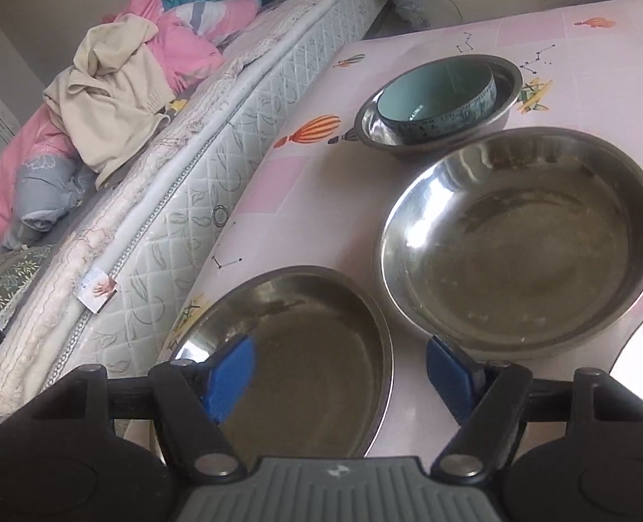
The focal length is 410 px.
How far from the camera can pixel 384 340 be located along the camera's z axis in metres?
0.24

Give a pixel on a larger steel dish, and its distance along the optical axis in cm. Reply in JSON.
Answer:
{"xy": [522, 240], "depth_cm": 27.5}

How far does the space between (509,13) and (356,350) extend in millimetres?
1909

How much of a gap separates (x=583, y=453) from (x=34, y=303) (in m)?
0.66

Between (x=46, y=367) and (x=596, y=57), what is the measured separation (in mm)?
859

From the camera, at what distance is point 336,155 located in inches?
18.87

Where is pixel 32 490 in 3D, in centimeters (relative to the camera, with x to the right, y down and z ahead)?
(-4.2, 3.4, 4.3)

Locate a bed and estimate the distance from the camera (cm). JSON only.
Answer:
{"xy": [199, 173], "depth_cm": 78.6}

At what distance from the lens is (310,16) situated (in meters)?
1.07

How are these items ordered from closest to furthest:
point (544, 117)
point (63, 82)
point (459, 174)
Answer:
point (459, 174) < point (544, 117) < point (63, 82)

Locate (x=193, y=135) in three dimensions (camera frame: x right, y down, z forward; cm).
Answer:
(-25.1, -24.4, 76.4)

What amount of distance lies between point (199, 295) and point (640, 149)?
1.444 feet

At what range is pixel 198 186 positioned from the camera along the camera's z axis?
78.6cm

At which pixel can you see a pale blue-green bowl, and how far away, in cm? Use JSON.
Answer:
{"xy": [436, 98], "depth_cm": 38.2}

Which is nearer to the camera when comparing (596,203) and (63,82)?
(596,203)

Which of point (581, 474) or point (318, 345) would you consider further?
point (318, 345)

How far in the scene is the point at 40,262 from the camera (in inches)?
26.73

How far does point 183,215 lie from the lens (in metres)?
0.75

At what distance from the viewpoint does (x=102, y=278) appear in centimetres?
59.4

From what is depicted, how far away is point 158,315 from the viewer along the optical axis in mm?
703
